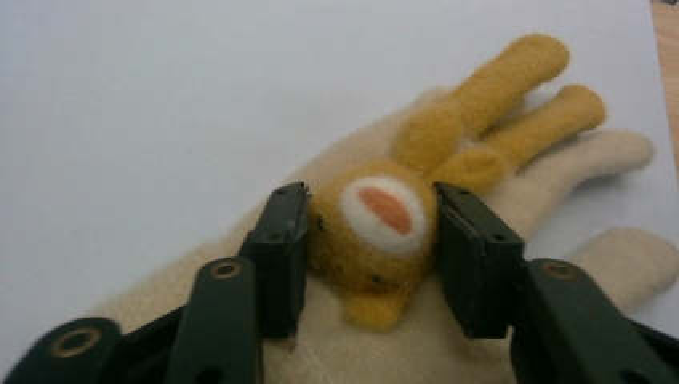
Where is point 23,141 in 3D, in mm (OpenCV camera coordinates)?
(-125, -20, 137)

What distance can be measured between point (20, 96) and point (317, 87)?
0.424ft

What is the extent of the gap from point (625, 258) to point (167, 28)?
0.715 ft

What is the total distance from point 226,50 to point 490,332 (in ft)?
0.551

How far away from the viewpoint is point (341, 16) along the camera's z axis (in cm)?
19.2

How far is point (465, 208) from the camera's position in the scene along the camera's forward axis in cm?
8.3

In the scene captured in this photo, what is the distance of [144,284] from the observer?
0.328 ft

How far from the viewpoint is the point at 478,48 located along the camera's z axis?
18.4 centimetres

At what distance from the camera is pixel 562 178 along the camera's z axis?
10.9 centimetres

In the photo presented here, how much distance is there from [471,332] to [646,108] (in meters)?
0.165

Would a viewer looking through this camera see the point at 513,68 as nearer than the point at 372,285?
No

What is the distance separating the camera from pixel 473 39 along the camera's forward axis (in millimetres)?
188

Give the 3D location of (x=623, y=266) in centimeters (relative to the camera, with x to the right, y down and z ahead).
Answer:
(8.0, 2.1, 9.6)

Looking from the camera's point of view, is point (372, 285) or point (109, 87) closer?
point (372, 285)

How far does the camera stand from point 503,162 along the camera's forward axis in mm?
98

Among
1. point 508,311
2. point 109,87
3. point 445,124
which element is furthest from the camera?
point 109,87

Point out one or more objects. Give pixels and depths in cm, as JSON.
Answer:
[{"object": "cream glove", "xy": [559, 172], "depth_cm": 11.0}]

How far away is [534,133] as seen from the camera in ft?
0.358
